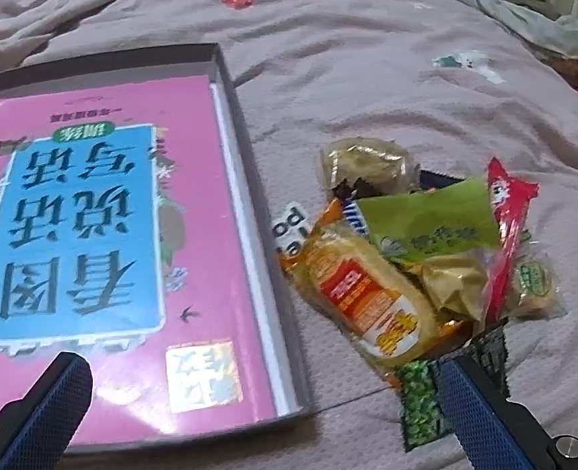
depth reading for point (465, 283) (inches) = 7.6
closer to camera (point (154, 387) vs point (291, 289)) = point (154, 387)
sensor-to-point (285, 187) distance (inches) = 10.7
point (564, 349) z distance from camera (inches) = 8.5
point (190, 40) camera range (inches) = 14.6
point (204, 68) distance from point (285, 187) (inches) = 5.7
point (204, 68) depth (inches) = 13.1
